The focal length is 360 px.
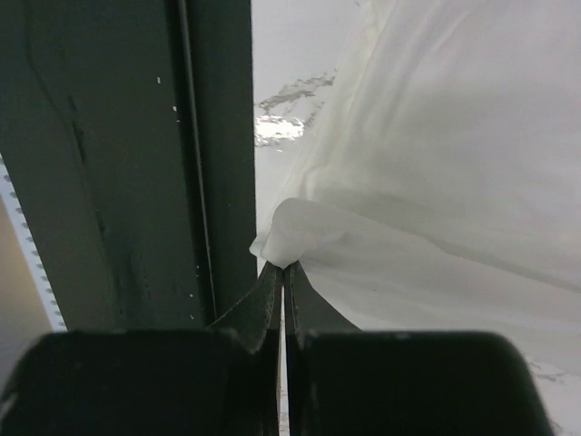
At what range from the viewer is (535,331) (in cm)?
21.1

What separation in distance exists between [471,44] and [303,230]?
117mm

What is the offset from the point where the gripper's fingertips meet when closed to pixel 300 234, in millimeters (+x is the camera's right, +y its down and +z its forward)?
(8, -12, 48)

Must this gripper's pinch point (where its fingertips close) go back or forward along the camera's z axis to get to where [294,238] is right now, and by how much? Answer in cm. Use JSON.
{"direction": "forward", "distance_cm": 4.8}

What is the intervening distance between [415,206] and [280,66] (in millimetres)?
100

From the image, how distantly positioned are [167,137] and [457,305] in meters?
0.193

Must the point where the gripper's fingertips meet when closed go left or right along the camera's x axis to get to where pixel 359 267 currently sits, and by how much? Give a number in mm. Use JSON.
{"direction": "right", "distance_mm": 43}

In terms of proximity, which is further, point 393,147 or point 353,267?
point 353,267

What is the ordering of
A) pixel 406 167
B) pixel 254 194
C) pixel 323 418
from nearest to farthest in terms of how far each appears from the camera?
pixel 323 418 → pixel 406 167 → pixel 254 194

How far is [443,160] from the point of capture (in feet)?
0.577

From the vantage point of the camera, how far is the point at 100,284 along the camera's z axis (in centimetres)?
24.4

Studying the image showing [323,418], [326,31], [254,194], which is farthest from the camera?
[254,194]

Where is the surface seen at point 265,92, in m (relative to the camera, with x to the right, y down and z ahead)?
(-0.011, -0.062, 0.174)

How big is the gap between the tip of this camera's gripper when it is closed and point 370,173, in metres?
0.072

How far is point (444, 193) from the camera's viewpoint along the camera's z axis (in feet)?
0.602

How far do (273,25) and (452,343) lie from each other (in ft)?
0.536

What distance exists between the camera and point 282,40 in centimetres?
16.3

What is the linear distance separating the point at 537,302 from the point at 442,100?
132 mm

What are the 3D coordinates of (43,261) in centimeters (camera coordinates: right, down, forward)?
(-16.9, 2.9, 24.2)

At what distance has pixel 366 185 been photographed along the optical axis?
0.187 meters

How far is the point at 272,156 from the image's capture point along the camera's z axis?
189 mm

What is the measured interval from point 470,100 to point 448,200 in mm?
51

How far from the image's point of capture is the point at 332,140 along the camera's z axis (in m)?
0.180

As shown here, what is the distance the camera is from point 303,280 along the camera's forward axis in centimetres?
11.7

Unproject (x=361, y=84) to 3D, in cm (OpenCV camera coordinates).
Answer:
(3.4, -6.3, 16.6)

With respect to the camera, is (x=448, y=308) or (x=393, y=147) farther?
(x=448, y=308)

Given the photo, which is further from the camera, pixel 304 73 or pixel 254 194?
pixel 254 194
